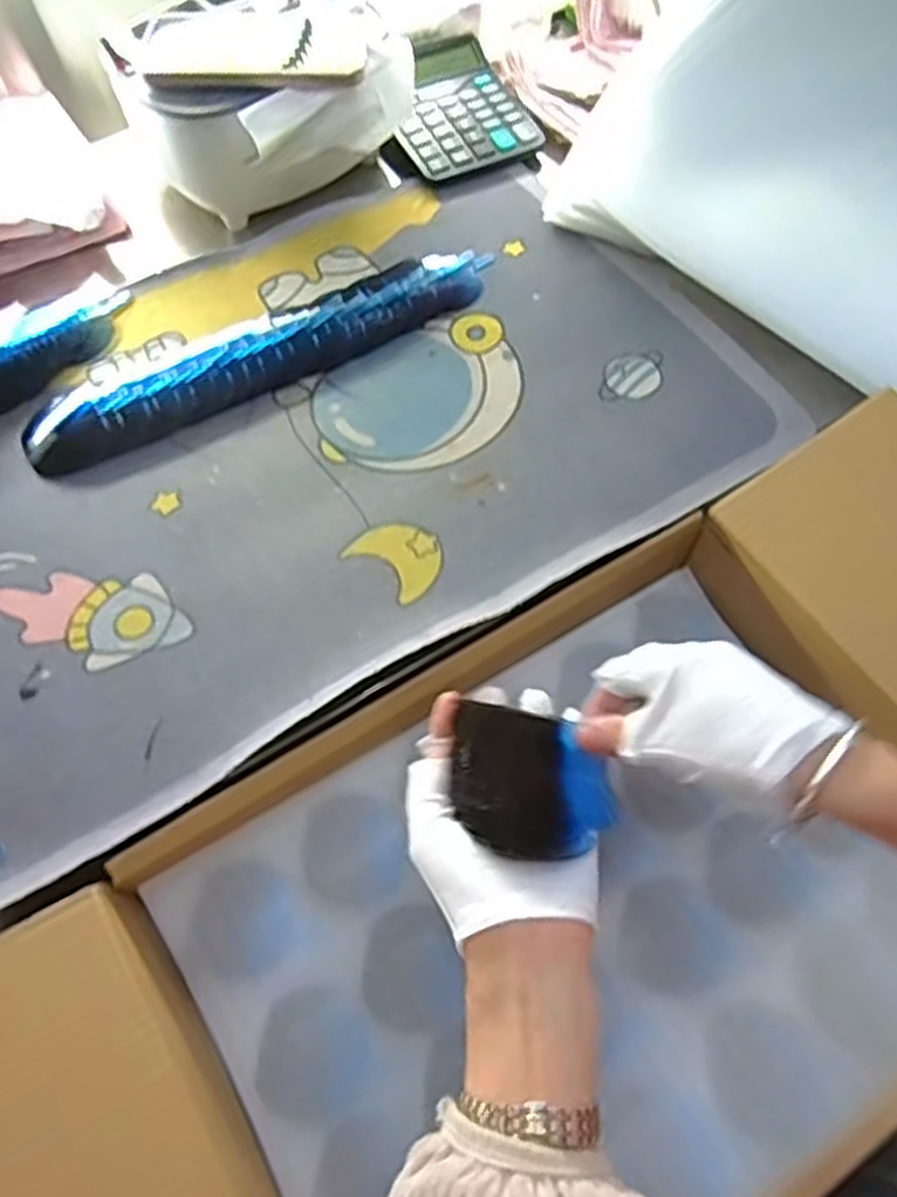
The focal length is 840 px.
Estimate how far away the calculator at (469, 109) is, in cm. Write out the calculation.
Edge pixels: (417, 45), (503, 165)
Physical span ≈ 12.9 cm
Span in pixels = √((503 - 417)² + (165 - 45)²) = 148 px
Depth = focal length · physical span / span in pixels = 840 · 12.9 / 148 = 73.2 cm
